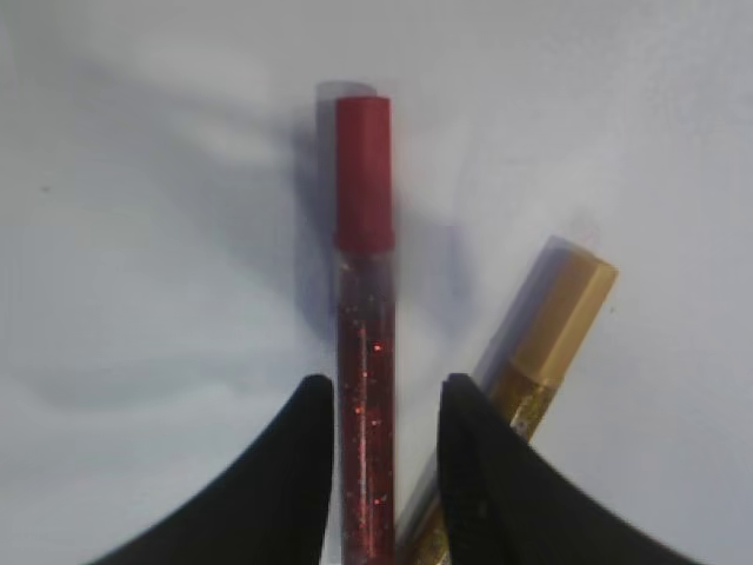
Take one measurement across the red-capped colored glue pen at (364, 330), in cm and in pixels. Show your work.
Actual span ≈ 1.3 cm
Edges: (338, 331), (393, 330)
Apparent span = √((393 - 338)² + (331 - 330)²) = 55 px
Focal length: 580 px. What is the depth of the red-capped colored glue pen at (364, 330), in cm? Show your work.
Depth = focal length × actual span / apparent span = 580 × 1.3 / 55 = 13.7 cm
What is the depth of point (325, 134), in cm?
12.8
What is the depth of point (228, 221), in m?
0.13
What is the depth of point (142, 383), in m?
0.14
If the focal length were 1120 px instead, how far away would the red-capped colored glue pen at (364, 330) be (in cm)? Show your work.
Depth = focal length × actual span / apparent span = 1120 × 1.3 / 55 = 26.5 cm
